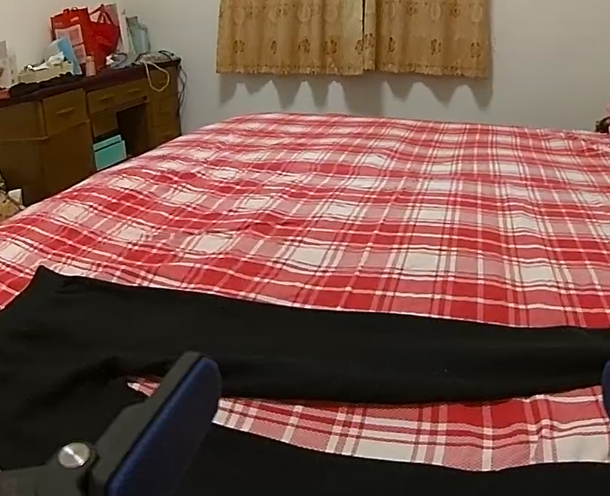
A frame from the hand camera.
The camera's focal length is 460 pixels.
Q: Looking at this photo, what's the depth of pixel (249, 112) (meters)?
A: 2.64m
Q: Between pixel (185, 100) and pixel (209, 227), what's closest to the camera?
A: Pixel (209, 227)
Q: Distance of pixel (200, 159) from the lens (meters)?
A: 1.13m
Q: What distance separates pixel (380, 134) from pixel (185, 100) (meters)?
A: 1.84m
Q: Tell me the distance from the viewpoint to pixel (380, 134). Answer in meters.
A: 1.31m
